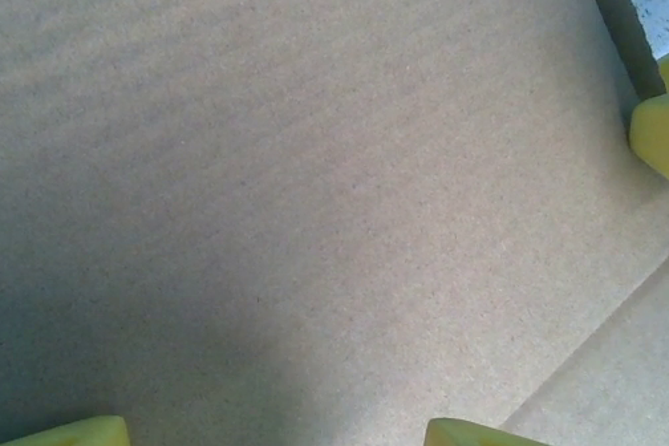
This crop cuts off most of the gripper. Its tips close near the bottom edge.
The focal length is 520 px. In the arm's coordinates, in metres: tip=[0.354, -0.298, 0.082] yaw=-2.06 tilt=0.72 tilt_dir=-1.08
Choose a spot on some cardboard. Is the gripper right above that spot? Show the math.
Cardboard: pixel (282, 202)
Where the gripper would land: (244, 427)
Offset right in the image: about 0.008 m
Offset up in the image: about 0.047 m
Image right, in the arm's axes = (cos(yaw), sin(yaw)) = (cos(-2.06), sin(-2.06)) = (-0.470, -0.883)
Image up, in the arm's axes = (-sin(yaw), cos(yaw)) = (0.883, -0.470)
Move = offset right * image right + offset up * image up = 0.008 * (-0.470, -0.883) + 0.047 * (0.883, -0.470) = (0.038, -0.029) m
Goal = tip + move = (0.354, -0.298) + (0.038, -0.029) = (0.392, -0.327) m
Length of the move = sqrt(0.038^2 + (-0.029)^2) = 0.048 m
Lined up (within 0.02 m)? 0.048 >= 0.02, so no
